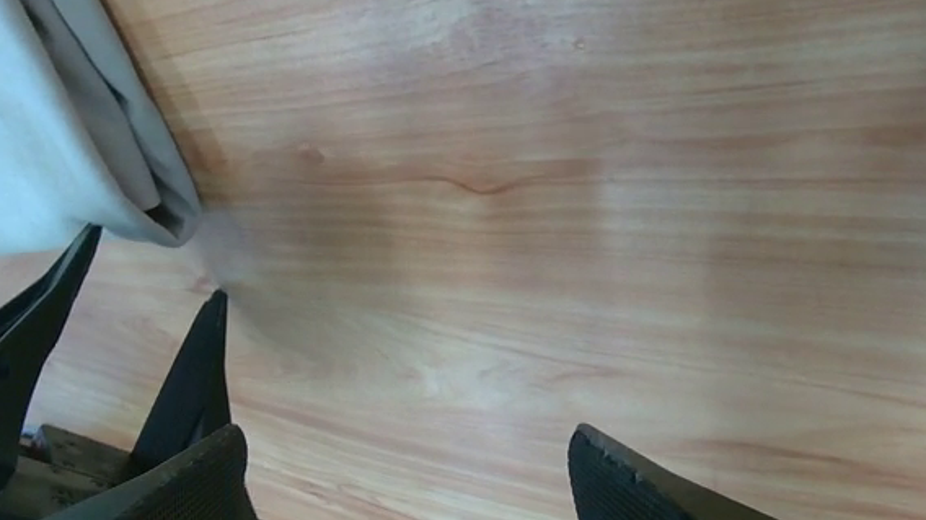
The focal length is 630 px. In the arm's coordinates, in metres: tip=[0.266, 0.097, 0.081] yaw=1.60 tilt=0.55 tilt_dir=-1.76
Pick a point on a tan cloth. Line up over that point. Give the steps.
Tan cloth: pixel (35, 137)
Spot straight below the gripper: (526, 290)
Gap right in the image ≈ -0.170 m
Gap up in the image ≈ 0.024 m
Image right, in the arm's axes = (cos(yaw), sin(yaw)) = (cos(1.60), sin(1.60)) = (-0.029, 1.000)
Image up, in the arm's axes = (-sin(yaw), cos(yaw)) = (-1.000, -0.029)
Move = gap right × image right + gap up × image up = -0.170 × (-0.029, 1.000) + 0.024 × (-1.000, -0.029) = (-0.019, -0.171) m
Target = tip + move = (0.266, 0.097) + (-0.019, -0.171) = (0.247, -0.074) m
Distance to move = √((-0.019)² + (-0.171)²) = 0.172 m
Lined up to begin with (within 0.02 m)? 0.172 ≥ 0.02, so no
